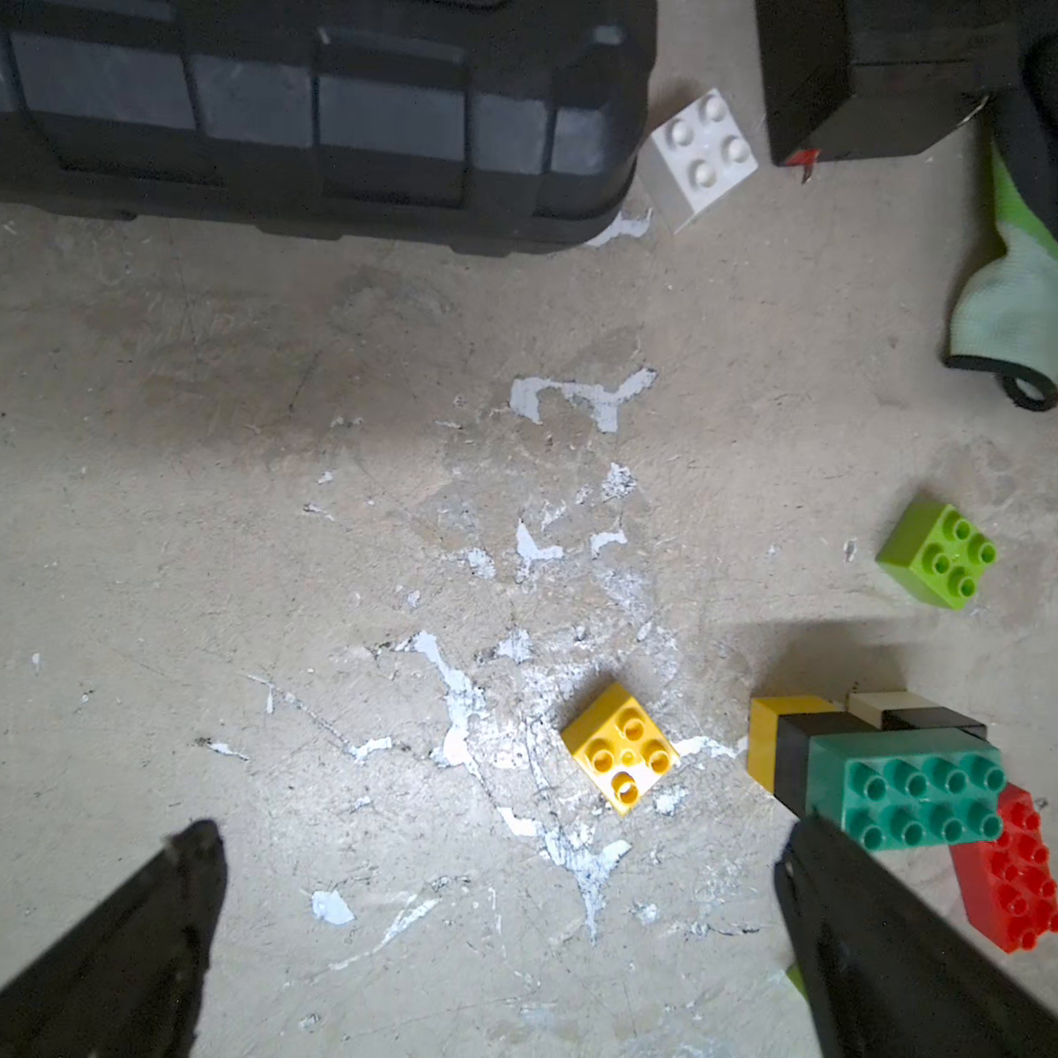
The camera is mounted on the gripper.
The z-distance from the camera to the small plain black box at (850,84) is 20.1 centimetres.
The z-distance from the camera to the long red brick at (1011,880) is 26.2 centimetres.
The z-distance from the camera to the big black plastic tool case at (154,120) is 14.2 centimetres.
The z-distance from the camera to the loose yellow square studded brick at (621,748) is 22.7 centimetres.
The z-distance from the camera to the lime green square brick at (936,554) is 24.4 centimetres.
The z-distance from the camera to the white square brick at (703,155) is 22.0 centimetres.
